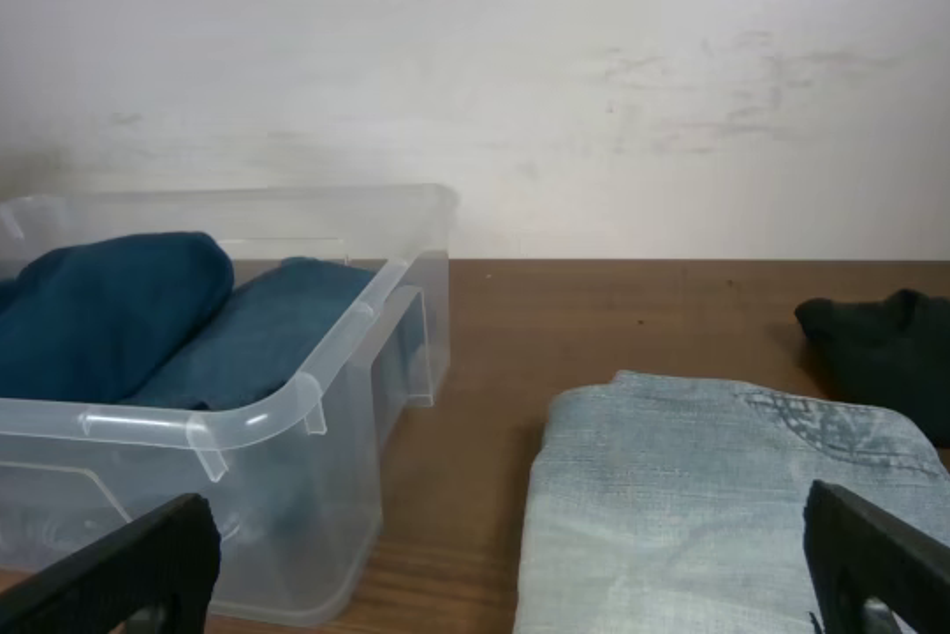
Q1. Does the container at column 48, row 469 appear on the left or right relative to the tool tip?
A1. left

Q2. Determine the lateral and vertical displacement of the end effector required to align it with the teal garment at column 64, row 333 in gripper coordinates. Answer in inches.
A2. left: 10.2 inches, down: 3.3 inches

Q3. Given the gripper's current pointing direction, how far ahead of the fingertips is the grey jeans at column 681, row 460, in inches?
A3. 5.8 inches

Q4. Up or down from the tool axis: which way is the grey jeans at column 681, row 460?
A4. down

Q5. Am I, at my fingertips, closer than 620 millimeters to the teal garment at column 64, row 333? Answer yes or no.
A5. yes

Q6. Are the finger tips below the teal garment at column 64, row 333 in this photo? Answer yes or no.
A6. yes

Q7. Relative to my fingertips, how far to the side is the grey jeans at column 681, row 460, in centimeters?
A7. right: 9.2 centimeters

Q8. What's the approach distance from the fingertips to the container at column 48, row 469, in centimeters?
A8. 10.4 centimeters

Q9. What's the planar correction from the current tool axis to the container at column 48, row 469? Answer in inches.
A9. left: 6.8 inches, down: 3.0 inches

